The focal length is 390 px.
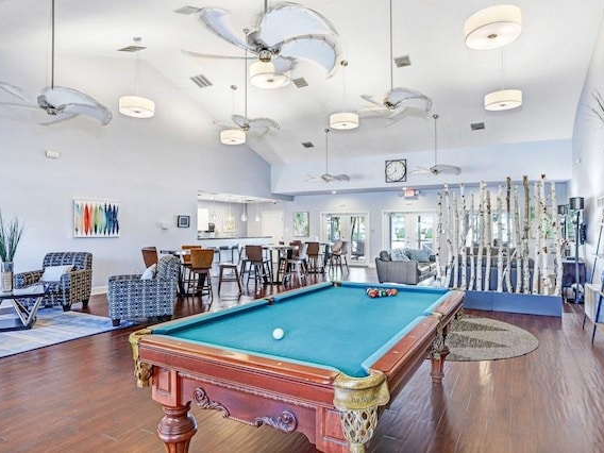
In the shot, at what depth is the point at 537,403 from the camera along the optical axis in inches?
114

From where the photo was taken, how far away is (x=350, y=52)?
7302mm

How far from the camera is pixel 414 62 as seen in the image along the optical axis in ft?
24.1

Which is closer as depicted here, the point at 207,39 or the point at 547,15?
the point at 547,15

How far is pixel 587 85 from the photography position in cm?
723

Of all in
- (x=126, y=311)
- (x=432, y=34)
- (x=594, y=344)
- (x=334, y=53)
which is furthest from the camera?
(x=432, y=34)

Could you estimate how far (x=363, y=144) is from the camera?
1106cm

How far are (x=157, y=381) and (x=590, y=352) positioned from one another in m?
4.53

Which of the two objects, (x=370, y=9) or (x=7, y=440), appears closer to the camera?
(x=7, y=440)

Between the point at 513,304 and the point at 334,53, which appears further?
the point at 513,304

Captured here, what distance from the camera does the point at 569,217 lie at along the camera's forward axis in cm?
884

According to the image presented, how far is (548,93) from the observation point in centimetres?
781

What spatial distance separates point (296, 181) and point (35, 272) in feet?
26.3

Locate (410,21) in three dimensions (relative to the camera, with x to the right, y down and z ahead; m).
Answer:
(1.80, -3.38, 6.31)

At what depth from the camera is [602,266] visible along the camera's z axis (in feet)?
19.8

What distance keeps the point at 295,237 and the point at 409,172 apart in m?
5.61

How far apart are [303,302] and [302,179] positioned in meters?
10.2

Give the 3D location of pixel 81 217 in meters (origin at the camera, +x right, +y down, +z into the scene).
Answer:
(-4.38, -0.18, 7.87)

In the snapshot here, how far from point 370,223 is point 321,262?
7.16 feet

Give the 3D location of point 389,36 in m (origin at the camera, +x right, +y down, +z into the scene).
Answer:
(1.54, -3.32, 6.71)

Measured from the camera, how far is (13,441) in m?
2.51

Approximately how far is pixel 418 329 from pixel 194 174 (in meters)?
9.19

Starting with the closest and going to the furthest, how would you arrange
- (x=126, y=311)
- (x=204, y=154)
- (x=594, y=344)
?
1. (x=594, y=344)
2. (x=126, y=311)
3. (x=204, y=154)
